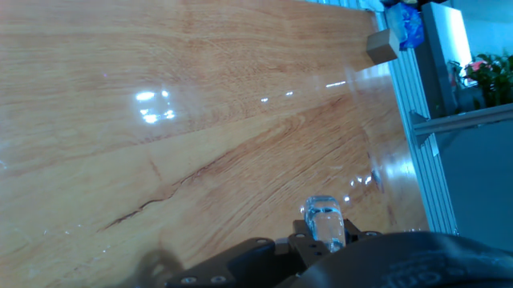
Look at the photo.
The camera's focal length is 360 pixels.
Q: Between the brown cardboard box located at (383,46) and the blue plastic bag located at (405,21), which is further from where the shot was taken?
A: blue plastic bag
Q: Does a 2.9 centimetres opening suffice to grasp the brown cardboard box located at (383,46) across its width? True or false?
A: False
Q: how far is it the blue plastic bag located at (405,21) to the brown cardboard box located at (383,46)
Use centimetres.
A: 21.1
